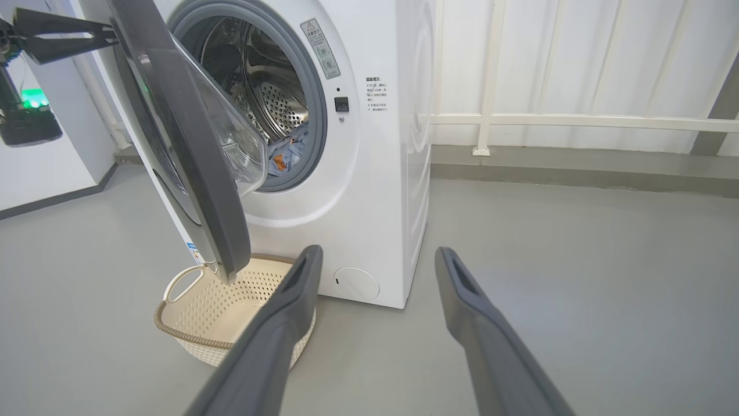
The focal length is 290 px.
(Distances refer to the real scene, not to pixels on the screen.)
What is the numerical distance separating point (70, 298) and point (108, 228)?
42.1 cm

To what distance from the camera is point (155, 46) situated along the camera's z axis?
0.203 m

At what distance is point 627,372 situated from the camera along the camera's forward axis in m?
0.476

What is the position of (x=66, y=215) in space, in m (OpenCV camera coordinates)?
(-1.379, 0.036, 1.232)

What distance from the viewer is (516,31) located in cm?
99.4

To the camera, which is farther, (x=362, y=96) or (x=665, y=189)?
(x=665, y=189)

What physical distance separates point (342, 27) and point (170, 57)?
23.0cm

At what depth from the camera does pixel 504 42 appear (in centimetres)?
101.8

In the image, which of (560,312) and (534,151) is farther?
(534,151)

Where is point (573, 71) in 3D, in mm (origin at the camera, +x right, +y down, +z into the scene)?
(741, -495, 1009)

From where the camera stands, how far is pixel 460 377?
49.8 cm

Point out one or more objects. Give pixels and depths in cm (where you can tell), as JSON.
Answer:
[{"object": "cream basket", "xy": [230, 300], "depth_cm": 68.1}, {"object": "door", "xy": [190, 174], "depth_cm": 22.8}, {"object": "white panelled wall", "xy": [579, 69], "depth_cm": 100.0}, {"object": "white cabinet", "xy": [38, 167]}]

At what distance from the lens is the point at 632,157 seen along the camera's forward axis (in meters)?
1.105

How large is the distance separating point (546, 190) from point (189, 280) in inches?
46.93

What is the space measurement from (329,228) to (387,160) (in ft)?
0.620

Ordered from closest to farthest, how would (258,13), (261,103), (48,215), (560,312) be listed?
1. (258,13)
2. (560,312)
3. (261,103)
4. (48,215)

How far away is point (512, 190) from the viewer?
1102 millimetres

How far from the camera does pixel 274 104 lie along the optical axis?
77.5 centimetres
